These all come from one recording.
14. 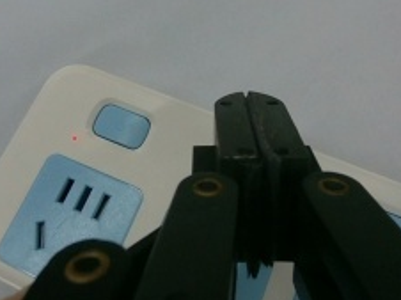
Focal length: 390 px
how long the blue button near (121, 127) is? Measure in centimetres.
1.9 cm
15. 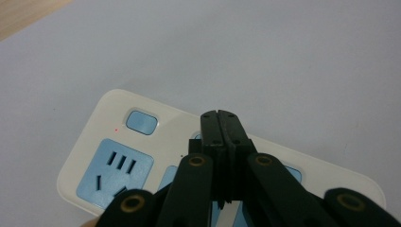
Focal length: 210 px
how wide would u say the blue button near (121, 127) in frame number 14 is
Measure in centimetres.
1.2 cm
